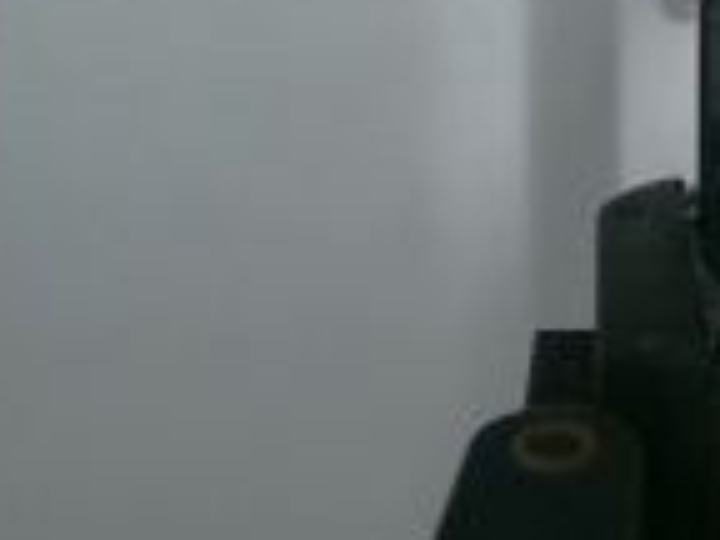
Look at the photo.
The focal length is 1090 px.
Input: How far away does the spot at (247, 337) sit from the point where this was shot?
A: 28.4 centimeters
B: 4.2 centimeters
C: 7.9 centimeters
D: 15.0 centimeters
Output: D: 15.0 centimeters
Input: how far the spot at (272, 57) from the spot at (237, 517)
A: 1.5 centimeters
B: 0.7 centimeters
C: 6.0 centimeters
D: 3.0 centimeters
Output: C: 6.0 centimeters
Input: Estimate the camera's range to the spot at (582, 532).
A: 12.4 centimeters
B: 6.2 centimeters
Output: B: 6.2 centimeters
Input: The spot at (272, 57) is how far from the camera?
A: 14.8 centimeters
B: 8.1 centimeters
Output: A: 14.8 centimeters
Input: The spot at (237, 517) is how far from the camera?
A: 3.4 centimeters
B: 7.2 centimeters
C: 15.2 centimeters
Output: C: 15.2 centimeters
